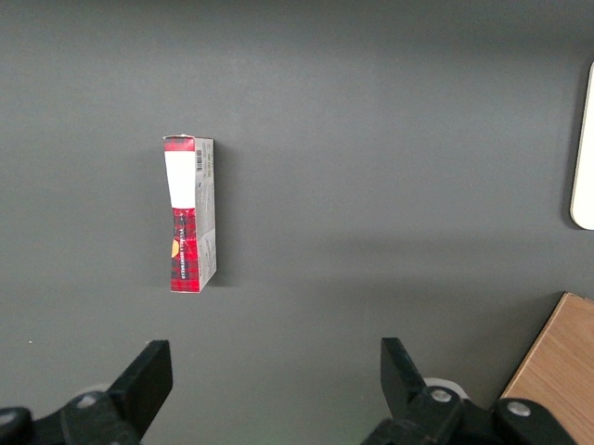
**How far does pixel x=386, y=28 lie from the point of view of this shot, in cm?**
49.3

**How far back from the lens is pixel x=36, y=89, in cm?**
50.8

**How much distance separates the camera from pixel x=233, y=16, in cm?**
49.0

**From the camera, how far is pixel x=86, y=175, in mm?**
532

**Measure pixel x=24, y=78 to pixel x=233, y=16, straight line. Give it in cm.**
30.8

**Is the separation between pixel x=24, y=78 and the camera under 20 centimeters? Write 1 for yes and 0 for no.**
0

